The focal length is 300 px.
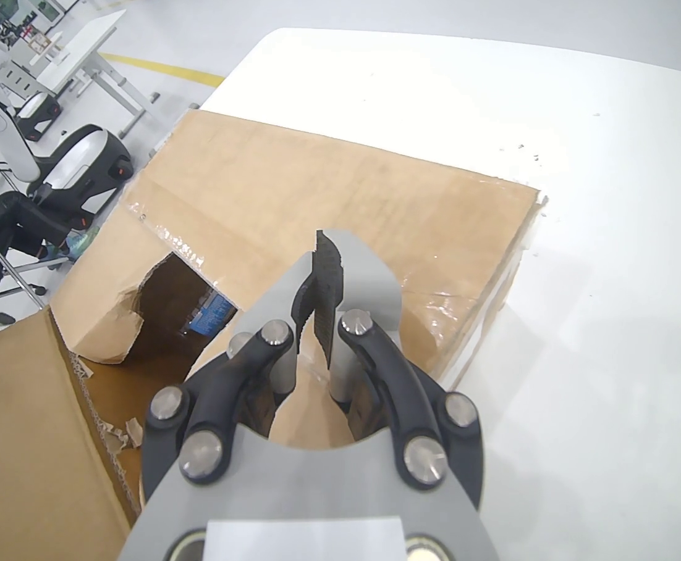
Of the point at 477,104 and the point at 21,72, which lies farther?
the point at 21,72

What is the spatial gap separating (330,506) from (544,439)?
0.788 feet

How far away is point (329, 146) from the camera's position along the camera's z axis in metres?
0.174

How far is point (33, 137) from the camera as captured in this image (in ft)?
9.343

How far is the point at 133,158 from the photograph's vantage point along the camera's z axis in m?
1.896

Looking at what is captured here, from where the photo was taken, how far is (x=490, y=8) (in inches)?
46.74

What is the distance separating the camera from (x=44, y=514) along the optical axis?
0.459 ft

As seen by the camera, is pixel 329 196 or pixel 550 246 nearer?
pixel 329 196

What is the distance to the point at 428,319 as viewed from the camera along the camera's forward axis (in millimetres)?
122

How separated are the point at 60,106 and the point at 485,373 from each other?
4963 mm

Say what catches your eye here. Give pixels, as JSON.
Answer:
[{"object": "blue packet", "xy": [210, 313]}]

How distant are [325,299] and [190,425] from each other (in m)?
0.060

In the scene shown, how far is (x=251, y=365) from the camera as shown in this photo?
0.078 meters

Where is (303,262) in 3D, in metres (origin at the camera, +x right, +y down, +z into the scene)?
(-0.016, -0.007, 0.117)

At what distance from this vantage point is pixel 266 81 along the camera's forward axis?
1.728 ft

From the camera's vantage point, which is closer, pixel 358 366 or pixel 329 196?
pixel 358 366

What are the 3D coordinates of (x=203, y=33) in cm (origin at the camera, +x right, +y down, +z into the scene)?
(-121.0, -216.0, 226.0)

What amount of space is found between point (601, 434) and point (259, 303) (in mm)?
262
